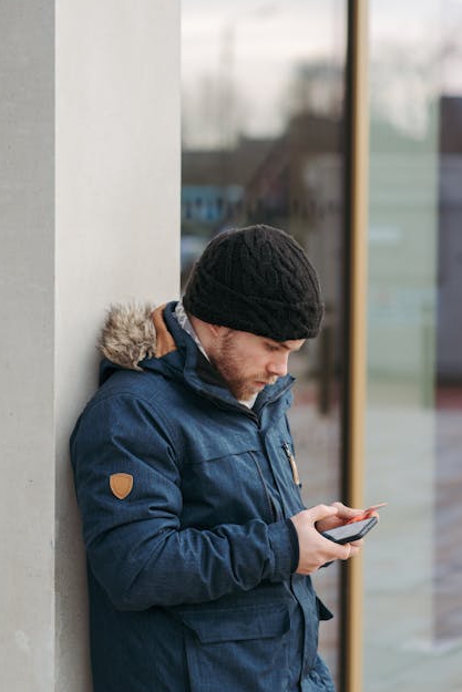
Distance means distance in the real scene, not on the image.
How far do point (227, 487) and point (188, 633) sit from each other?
27cm

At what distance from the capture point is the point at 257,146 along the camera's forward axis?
5.87 metres

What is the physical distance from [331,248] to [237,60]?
3.02 ft

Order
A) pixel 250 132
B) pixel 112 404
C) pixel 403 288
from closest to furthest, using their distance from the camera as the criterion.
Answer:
pixel 112 404
pixel 250 132
pixel 403 288

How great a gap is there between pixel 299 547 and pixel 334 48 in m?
3.04

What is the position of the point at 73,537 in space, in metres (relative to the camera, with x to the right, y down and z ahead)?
(-0.30, 0.37, 3.97)

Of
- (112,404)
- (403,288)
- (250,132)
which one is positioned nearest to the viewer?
(112,404)

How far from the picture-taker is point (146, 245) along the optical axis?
4.30 m

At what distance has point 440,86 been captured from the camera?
24.0ft

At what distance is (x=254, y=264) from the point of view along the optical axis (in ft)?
11.8

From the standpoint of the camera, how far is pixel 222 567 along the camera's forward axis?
11.6 ft

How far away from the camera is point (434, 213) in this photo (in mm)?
7299

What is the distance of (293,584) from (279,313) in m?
0.55

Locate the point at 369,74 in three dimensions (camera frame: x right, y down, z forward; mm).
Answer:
(446, -873, 6625)

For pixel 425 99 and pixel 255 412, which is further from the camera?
pixel 425 99

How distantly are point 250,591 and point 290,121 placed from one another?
2.61 metres

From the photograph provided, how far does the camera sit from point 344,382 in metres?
6.61

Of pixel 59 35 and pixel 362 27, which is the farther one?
pixel 362 27

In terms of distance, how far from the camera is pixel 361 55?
21.2 ft

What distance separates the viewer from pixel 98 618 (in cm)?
388

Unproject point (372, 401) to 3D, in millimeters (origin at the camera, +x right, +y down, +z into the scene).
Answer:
(473, 185, 6860)

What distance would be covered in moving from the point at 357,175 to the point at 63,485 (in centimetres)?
285

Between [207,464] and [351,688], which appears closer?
[207,464]
